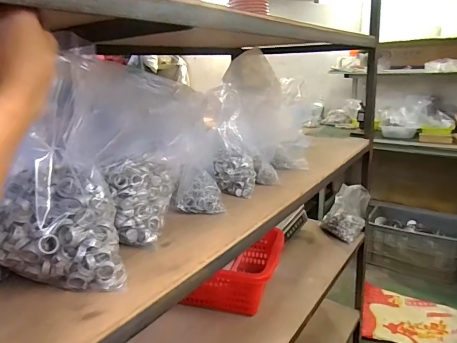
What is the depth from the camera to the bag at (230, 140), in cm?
84.2
